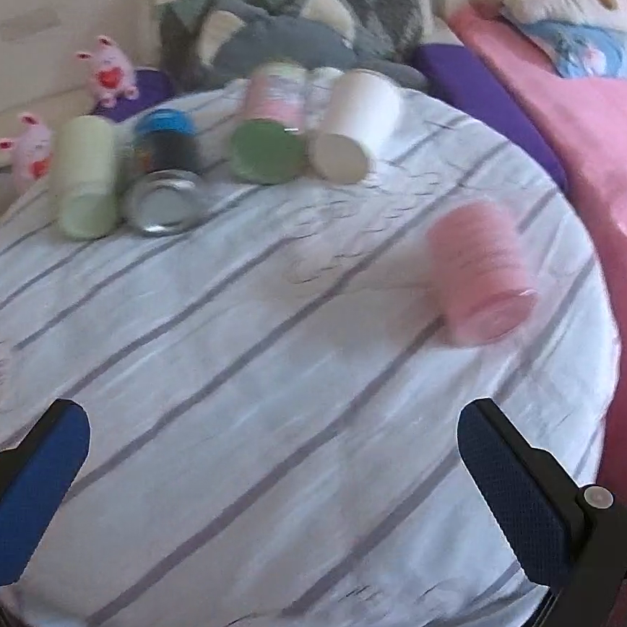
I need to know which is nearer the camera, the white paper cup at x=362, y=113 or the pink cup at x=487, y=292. The pink cup is the nearer one.
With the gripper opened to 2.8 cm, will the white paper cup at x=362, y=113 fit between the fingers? Nope.
